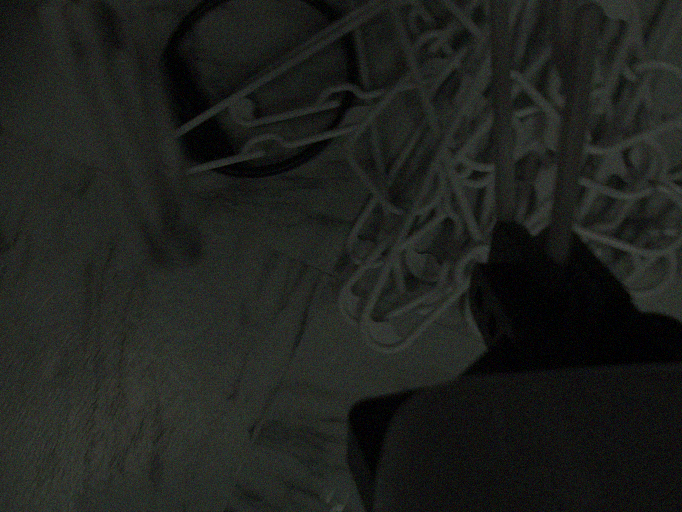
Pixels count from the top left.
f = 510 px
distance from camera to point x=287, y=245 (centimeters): 39.2
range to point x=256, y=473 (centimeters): 37.0
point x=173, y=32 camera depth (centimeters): 42.5
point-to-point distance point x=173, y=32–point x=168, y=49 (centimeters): 1.7
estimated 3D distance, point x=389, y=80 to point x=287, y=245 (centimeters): 14.8
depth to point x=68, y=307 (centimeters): 40.0
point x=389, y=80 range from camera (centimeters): 40.3
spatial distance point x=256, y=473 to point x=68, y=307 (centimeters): 19.5
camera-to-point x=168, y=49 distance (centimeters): 41.9
